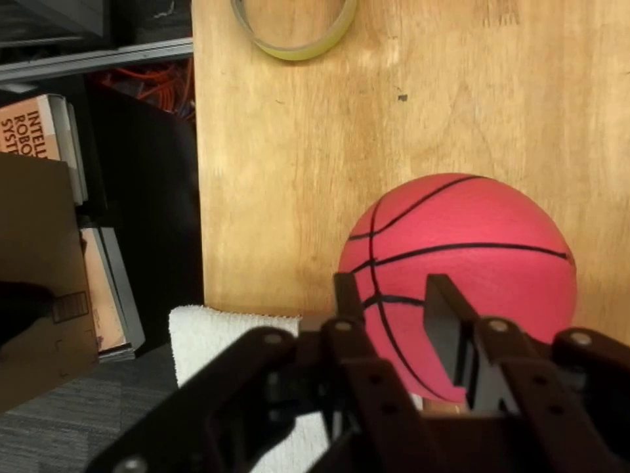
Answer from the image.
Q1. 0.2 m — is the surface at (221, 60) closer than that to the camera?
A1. No.

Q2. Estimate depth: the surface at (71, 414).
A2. 1.415 m.

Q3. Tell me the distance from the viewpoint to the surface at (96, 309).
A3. 0.758 m.

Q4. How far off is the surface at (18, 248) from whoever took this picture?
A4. 0.631 m.

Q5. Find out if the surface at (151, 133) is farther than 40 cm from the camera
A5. Yes.

